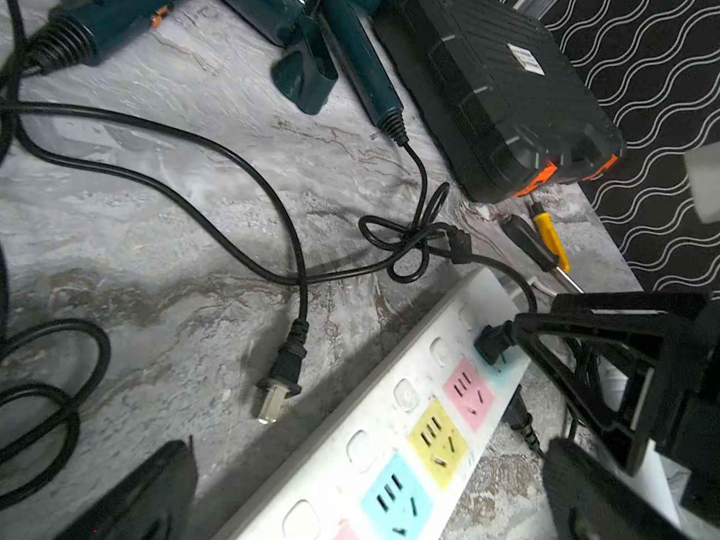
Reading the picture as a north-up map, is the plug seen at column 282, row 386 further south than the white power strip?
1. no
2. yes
1
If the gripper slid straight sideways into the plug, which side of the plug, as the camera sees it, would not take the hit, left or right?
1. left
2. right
1
